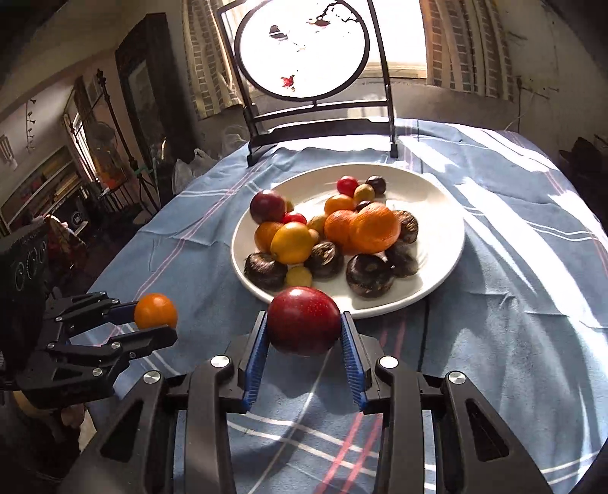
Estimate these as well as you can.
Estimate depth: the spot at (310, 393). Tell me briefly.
In camera coordinates, the spot at (310, 393) has a depth of 15.3 cm.
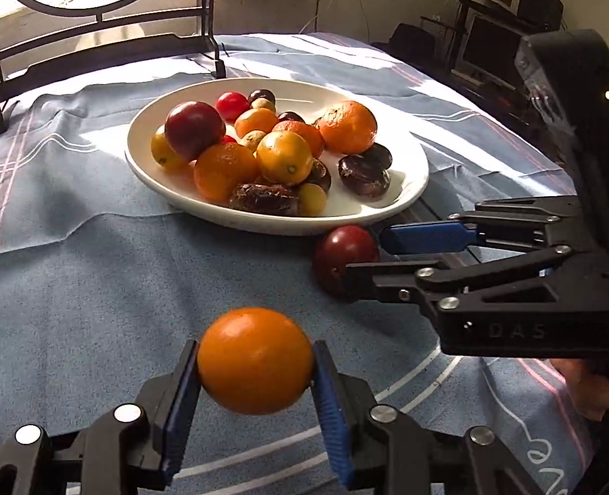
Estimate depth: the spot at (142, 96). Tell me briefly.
In camera coordinates, the spot at (142, 96) has a depth of 38.6 cm.
